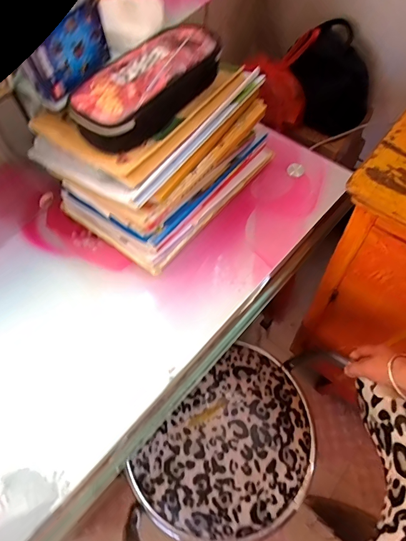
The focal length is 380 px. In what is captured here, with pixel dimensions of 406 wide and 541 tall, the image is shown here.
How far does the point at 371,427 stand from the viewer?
1.881 ft

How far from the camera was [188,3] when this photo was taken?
612 millimetres

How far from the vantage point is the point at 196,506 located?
68.6 centimetres

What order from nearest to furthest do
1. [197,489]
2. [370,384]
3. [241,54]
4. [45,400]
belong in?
[45,400]
[370,384]
[197,489]
[241,54]

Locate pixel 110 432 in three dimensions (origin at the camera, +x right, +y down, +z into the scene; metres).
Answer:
(-0.119, 0.208, 0.489)

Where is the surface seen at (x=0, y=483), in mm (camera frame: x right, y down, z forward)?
(-243, 257, 458)

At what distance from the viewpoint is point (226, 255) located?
0.60 metres

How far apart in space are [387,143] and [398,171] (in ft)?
0.18

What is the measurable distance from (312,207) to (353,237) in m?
0.11

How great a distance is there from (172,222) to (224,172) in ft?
0.41

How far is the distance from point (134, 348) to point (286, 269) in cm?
28.2

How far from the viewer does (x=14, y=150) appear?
2.393 ft

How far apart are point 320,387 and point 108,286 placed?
868mm

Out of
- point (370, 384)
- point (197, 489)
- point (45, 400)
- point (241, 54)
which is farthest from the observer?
point (241, 54)

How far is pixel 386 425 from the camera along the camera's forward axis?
544 millimetres

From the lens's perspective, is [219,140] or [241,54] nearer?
[219,140]

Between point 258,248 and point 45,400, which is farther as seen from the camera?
point 258,248

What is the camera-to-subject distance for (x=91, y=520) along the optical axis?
1.05 m

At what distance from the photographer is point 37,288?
609 mm

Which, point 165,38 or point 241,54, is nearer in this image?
point 165,38

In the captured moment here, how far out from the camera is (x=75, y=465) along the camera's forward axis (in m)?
0.47

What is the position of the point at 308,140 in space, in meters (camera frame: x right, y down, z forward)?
(0.269, -0.331, 0.966)

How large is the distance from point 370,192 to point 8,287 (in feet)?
1.83
